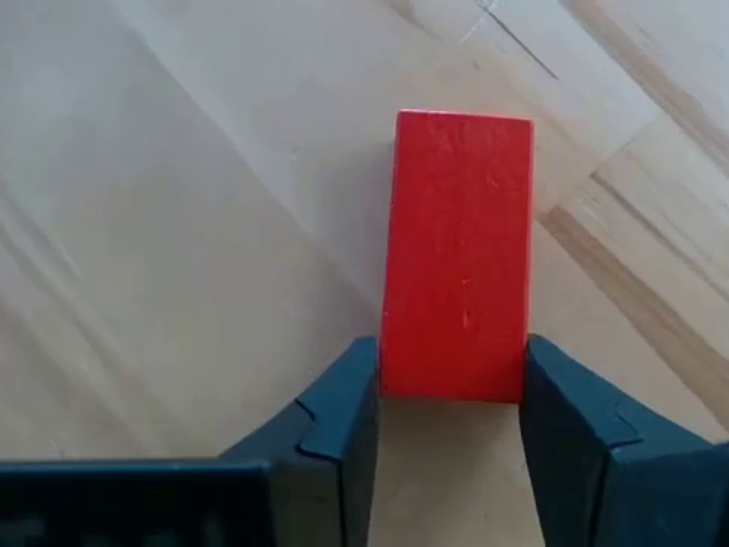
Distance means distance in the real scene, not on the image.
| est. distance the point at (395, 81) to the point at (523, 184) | 3.9 cm |
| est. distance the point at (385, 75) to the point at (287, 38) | 2.3 cm |
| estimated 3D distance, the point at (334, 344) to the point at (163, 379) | 3.6 cm |
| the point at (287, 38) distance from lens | 11.1 cm |
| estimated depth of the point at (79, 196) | 10.8 cm |
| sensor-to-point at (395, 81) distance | 10.9 cm |
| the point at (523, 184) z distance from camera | 9.0 cm |
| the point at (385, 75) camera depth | 10.9 cm |
